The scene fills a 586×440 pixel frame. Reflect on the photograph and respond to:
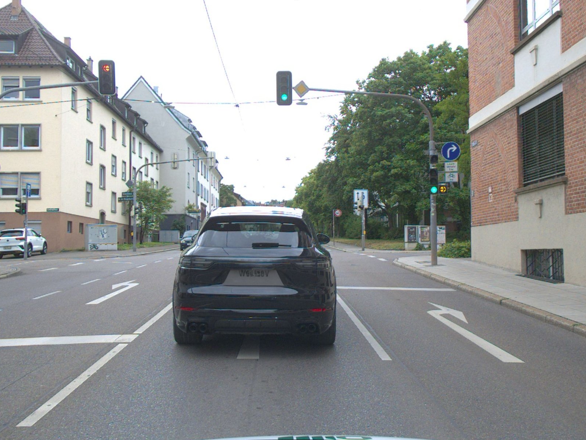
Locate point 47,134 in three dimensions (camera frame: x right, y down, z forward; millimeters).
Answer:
(-15362, -5138, 37057)

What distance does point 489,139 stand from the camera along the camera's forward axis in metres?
18.4

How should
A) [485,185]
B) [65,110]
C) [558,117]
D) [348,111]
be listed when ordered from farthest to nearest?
[348,111] → [65,110] → [485,185] → [558,117]

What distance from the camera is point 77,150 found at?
4001cm

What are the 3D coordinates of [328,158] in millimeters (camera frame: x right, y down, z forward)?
(3376, -5461, 55696)

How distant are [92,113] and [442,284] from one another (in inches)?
1382

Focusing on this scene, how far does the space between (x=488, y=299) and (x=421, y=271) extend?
19.1 ft

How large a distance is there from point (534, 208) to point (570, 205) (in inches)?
71.4

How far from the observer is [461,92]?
990 inches

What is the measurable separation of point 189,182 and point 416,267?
181 feet

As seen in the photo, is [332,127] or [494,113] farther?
[332,127]

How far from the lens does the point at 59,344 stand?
739cm

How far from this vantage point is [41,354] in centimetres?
689

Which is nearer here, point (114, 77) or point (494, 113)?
point (494, 113)

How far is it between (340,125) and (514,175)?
38277mm

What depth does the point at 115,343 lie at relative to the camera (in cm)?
733

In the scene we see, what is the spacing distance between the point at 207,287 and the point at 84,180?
1472 inches

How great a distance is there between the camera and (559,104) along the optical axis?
1433cm

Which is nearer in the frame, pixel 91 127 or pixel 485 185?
pixel 485 185

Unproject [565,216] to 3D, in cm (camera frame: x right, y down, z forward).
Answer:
(625, -7, 1356)

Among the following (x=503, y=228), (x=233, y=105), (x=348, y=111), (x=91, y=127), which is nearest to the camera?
(x=503, y=228)

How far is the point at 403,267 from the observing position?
20158 mm

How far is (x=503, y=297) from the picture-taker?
11477 mm
